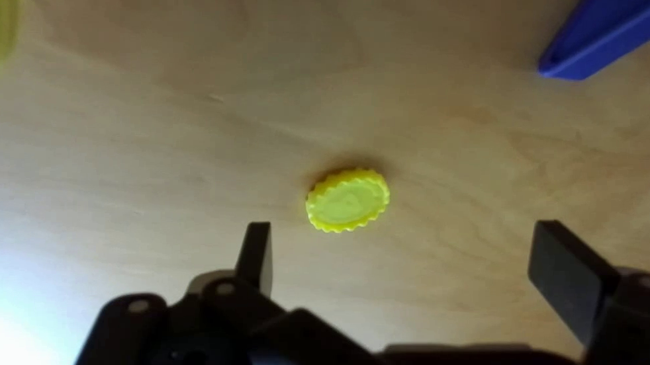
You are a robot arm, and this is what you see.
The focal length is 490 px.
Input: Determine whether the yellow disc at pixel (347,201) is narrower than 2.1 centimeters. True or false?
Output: false
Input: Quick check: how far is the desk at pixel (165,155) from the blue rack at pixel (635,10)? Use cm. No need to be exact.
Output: roughly 13 centimeters
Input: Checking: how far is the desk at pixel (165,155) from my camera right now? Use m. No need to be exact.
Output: roughly 0.15 meters
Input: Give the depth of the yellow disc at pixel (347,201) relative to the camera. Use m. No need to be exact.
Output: roughly 0.18 meters
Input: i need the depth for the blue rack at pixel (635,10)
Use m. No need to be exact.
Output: roughly 0.13 meters
